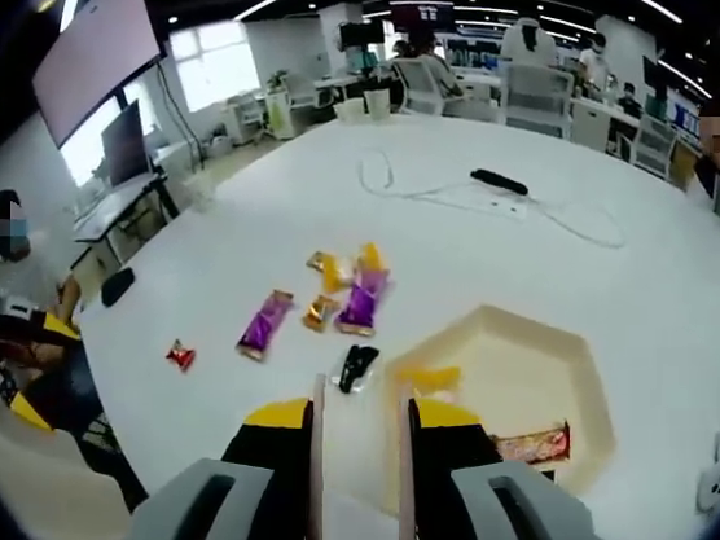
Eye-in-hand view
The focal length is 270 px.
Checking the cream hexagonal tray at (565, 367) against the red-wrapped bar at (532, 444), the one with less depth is the red-wrapped bar.
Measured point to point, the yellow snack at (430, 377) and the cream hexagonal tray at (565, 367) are 13.9 cm apart.
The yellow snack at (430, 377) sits 21.4 cm from the camera.
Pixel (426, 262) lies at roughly 33.7 cm from the camera.
